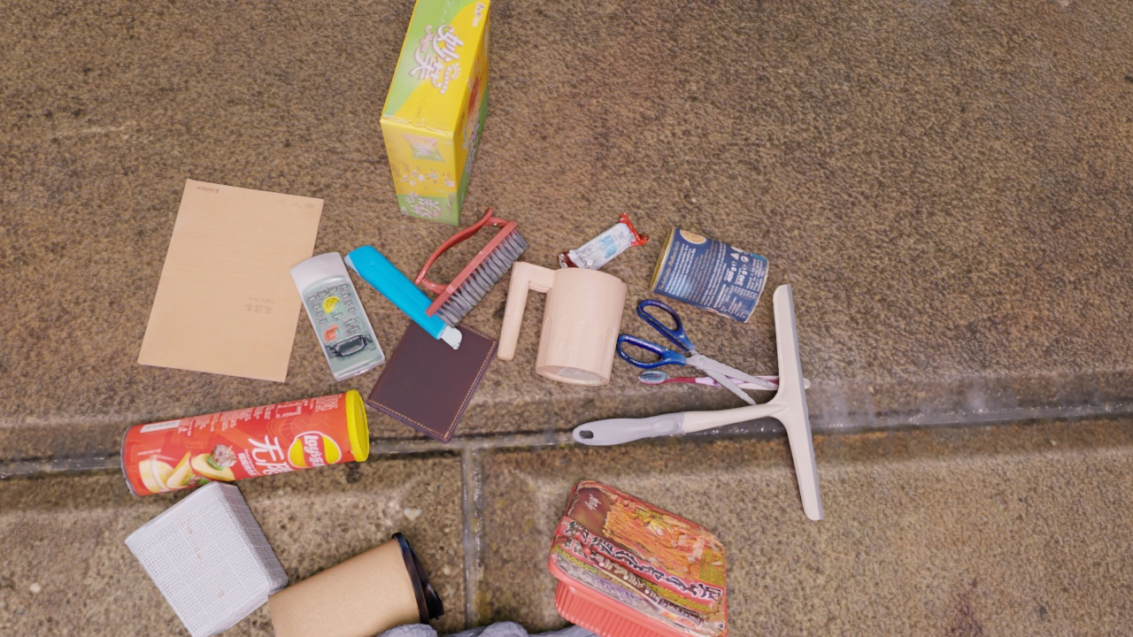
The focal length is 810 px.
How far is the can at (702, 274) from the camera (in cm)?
87.4
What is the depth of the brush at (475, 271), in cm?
85.1
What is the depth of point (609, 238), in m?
0.887
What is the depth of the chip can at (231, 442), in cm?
78.6
